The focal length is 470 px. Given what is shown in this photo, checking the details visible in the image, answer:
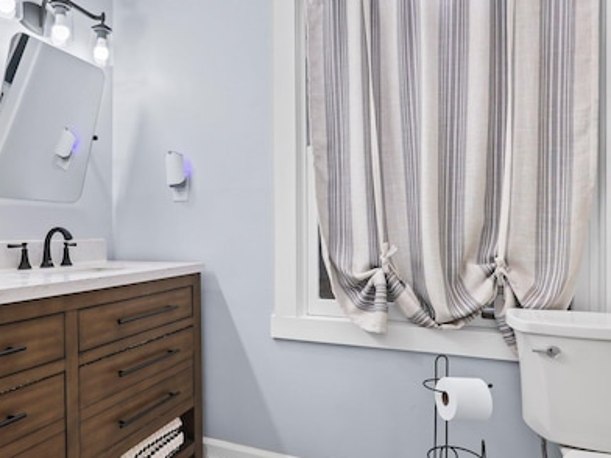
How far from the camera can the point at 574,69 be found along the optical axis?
5.65ft

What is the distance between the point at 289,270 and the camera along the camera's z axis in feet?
6.78

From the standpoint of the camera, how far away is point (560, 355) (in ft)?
4.97

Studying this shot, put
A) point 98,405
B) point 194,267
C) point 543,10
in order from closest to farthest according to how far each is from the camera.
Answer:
point 98,405
point 543,10
point 194,267

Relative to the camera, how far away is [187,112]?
2.24 metres

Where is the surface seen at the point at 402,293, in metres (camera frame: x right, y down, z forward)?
(0.36, 0.25, 1.86)

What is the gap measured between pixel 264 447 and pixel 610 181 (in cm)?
169

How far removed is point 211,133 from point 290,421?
4.45ft

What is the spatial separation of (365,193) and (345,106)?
1.22ft

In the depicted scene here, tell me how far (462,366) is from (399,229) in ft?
1.82

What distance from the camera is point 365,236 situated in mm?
1916

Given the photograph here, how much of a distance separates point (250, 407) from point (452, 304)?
100 cm

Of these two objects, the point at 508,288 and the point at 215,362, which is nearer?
the point at 508,288

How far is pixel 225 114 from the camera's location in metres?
2.17

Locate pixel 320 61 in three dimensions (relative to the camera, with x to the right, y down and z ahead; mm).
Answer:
(52, -699, 1994)

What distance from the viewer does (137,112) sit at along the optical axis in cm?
234

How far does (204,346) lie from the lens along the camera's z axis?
2217 mm

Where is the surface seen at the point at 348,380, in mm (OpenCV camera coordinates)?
(166, 628, 2000)

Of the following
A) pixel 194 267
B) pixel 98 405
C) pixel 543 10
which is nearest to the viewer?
pixel 98 405

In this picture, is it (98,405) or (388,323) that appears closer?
(98,405)

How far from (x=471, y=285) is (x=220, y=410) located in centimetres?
125

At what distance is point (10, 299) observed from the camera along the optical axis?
1143 millimetres

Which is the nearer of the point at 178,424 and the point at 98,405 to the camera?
the point at 98,405
